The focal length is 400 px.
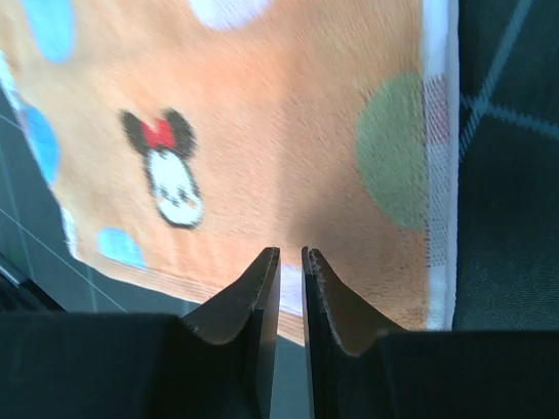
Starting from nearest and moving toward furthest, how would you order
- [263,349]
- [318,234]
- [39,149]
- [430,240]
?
[263,349] < [430,240] < [318,234] < [39,149]

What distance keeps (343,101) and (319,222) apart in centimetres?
4.4

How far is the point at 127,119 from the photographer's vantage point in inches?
7.23

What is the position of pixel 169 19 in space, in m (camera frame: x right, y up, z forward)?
(-0.039, 0.068, 0.145)

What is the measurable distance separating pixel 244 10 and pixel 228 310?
9.2 centimetres

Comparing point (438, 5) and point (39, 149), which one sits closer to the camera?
point (438, 5)

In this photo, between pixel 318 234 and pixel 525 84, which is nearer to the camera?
pixel 525 84

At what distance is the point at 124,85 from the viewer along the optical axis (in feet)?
0.572

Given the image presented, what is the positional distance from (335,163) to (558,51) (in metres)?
0.063

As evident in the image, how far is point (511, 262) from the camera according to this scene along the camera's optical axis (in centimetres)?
11.4

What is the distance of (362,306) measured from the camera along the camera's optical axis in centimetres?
8.9

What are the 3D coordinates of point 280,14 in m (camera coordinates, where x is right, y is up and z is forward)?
(0.000, 0.057, 0.117)

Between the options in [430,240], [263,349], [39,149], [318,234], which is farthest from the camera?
[39,149]

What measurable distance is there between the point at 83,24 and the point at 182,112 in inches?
2.65

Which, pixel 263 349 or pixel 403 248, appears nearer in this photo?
pixel 263 349

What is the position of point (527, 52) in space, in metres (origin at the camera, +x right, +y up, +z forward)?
(0.059, 0.037, 0.092)

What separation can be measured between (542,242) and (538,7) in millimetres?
60

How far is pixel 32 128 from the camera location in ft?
0.804

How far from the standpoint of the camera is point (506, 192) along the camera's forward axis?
0.107 meters

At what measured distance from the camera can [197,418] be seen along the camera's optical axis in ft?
0.161

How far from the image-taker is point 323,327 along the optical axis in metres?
0.080

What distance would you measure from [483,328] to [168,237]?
5.68 inches

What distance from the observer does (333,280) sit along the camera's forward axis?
106 mm
